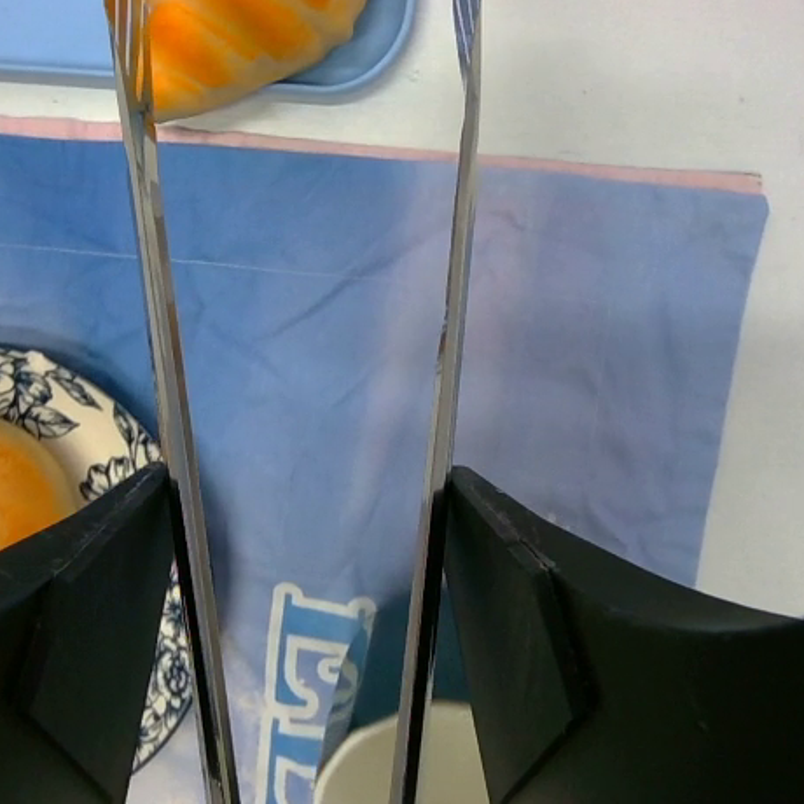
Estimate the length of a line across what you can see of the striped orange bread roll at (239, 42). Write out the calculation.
Actual span ≈ 6.9 cm
Edges: (152, 42), (343, 42)
Span in the image = 343 − 152 = 191 px
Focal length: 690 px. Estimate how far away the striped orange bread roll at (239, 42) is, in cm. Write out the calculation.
Depth = focal length × actual span ÷ span in the image = 690 × 6.9 ÷ 191 = 24.9 cm
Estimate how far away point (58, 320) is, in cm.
30.3
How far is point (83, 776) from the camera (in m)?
0.091
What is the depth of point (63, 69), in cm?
29.1
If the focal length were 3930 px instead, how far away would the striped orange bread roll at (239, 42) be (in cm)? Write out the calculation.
Depth = focal length × actual span ÷ span in the image = 3930 × 6.9 ÷ 191 = 142.0 cm
